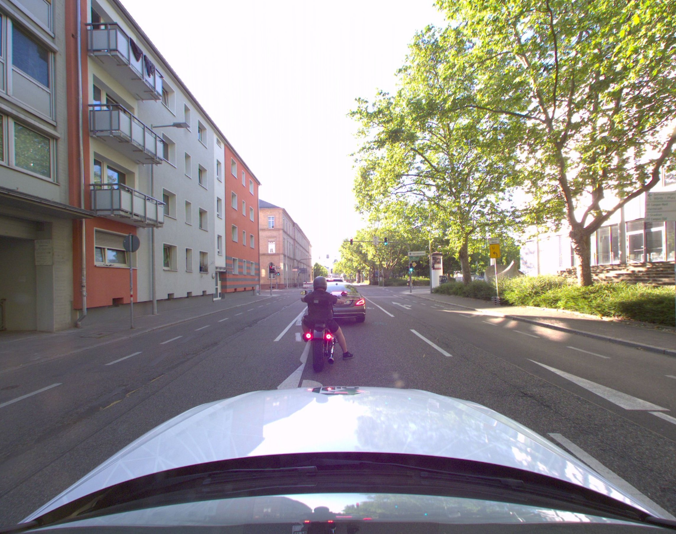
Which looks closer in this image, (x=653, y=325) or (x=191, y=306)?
(x=653, y=325)

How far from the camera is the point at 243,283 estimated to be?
2604 centimetres

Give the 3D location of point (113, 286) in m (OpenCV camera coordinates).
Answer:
(-8.61, 0.75, 10.76)

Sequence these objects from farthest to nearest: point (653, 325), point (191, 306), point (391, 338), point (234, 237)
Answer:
point (234, 237) → point (191, 306) → point (653, 325) → point (391, 338)

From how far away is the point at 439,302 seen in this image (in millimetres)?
19011

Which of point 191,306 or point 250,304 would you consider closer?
point 191,306

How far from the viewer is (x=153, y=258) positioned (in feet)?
42.5

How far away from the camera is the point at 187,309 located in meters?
15.3

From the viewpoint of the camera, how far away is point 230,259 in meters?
22.9

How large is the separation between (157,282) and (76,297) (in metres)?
4.16

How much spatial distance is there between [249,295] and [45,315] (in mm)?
19722

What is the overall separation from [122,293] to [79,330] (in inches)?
98.9

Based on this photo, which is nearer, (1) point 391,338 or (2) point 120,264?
(1) point 391,338

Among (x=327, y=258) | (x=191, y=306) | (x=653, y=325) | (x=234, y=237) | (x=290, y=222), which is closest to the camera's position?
(x=653, y=325)

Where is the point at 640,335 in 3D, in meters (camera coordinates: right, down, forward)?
(7.38, 1.68, 7.15)

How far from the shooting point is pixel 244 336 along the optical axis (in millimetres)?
8066

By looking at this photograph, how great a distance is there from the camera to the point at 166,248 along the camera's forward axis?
597 inches

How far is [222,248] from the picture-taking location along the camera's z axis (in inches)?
852

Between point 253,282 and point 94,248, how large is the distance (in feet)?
63.2

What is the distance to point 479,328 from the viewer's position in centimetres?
885

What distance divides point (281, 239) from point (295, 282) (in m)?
14.5

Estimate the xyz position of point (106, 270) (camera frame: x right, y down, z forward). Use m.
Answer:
(-8.62, 0.12, 10.48)

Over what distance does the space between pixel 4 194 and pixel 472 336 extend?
11.9m
